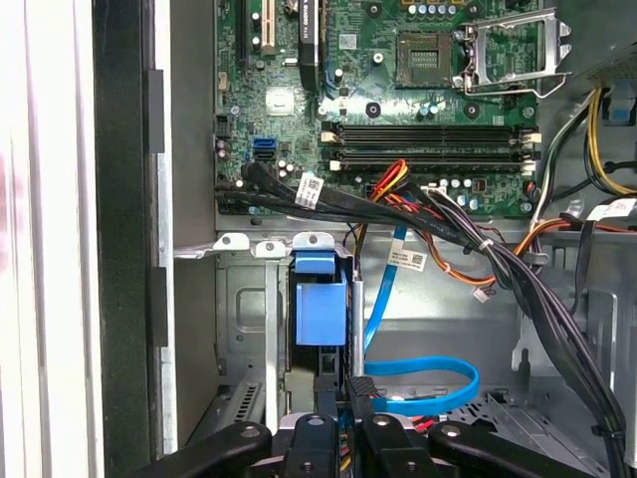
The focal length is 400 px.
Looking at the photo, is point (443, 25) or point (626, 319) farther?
point (443, 25)

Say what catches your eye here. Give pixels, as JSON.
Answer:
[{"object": "flat blue data cable", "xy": [430, 406]}]

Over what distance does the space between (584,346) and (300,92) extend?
0.810 feet

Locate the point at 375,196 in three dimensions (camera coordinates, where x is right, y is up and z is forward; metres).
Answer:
(0.037, 0.029, 0.244)

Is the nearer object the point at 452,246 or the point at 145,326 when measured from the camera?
the point at 145,326

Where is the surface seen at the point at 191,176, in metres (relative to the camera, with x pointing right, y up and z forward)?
(-0.075, 0.040, 0.239)

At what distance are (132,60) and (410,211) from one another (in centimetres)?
17.1

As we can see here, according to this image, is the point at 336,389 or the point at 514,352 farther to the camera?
the point at 514,352

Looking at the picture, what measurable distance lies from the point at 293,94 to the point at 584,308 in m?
0.245

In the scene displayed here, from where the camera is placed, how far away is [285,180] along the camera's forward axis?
30.1 centimetres

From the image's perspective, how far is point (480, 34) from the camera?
0.953ft

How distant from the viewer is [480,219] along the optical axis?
1.008ft

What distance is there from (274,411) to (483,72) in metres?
0.273

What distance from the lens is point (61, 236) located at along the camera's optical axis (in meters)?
0.325

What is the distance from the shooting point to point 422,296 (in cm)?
32.3

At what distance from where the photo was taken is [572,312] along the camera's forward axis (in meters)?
0.228

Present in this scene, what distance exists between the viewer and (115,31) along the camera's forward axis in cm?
14.4

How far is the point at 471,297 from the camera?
0.322 m
